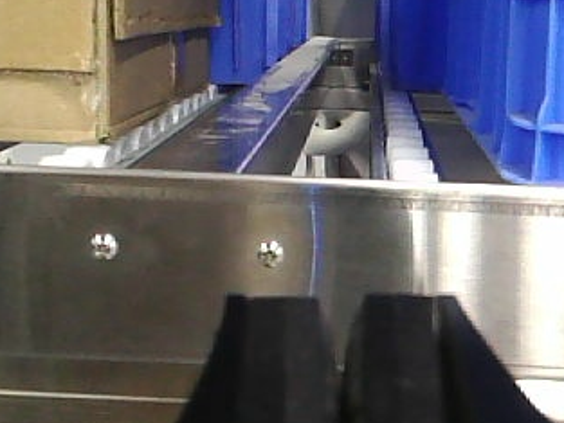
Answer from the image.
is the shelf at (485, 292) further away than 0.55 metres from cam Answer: no
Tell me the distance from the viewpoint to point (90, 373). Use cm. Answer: ~33.7 centimetres
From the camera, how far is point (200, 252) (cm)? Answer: ~31.5 centimetres
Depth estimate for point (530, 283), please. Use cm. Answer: ~30.6 centimetres
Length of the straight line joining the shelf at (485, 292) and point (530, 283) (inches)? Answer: ~0.6 inches
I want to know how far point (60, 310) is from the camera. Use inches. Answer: ~12.9 inches
